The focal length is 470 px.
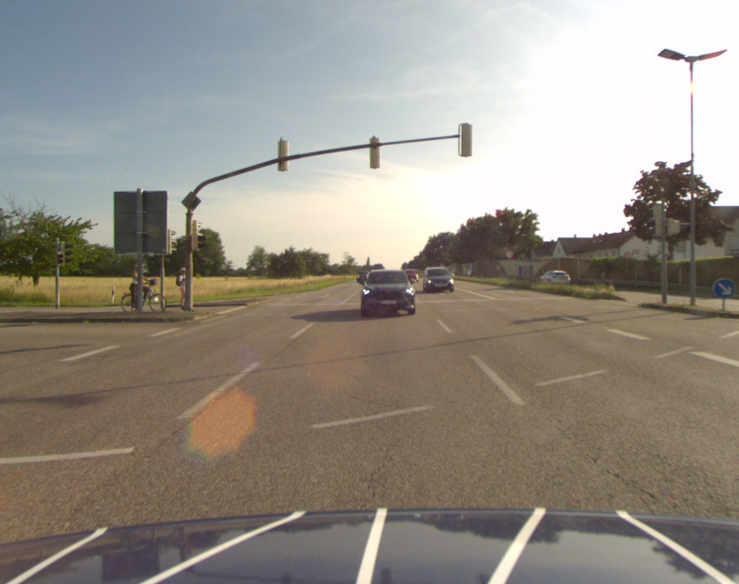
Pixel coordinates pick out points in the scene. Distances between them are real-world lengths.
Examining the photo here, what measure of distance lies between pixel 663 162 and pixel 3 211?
5777 centimetres

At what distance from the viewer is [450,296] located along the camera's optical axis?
1027 inches

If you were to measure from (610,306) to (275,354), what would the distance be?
13.9 m

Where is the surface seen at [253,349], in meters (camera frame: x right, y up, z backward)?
(-2.50, -1.25, -10.33)

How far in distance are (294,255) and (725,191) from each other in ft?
188

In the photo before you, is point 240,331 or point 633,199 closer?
point 240,331

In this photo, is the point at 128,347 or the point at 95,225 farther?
the point at 95,225

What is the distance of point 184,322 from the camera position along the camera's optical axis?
15.4 metres

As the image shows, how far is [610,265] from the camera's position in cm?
4337

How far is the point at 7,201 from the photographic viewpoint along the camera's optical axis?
39.8 m

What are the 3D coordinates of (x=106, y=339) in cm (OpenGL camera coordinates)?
(-689, -122, -1256)

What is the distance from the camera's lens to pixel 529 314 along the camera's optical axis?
15.8 m

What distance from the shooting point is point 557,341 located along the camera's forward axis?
9.96 metres

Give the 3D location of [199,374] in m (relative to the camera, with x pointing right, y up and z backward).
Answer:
(-2.85, -1.37, -8.03)

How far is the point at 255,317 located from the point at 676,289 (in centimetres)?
2893

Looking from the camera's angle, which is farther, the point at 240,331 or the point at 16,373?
the point at 240,331

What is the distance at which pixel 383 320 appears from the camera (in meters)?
15.2

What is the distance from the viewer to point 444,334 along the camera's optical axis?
37.7 ft

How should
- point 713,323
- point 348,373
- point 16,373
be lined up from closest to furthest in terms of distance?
point 348,373
point 16,373
point 713,323

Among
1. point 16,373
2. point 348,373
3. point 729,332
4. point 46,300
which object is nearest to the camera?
point 348,373

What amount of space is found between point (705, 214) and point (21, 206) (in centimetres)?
5988

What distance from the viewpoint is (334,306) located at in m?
21.8

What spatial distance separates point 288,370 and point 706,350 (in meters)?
7.58
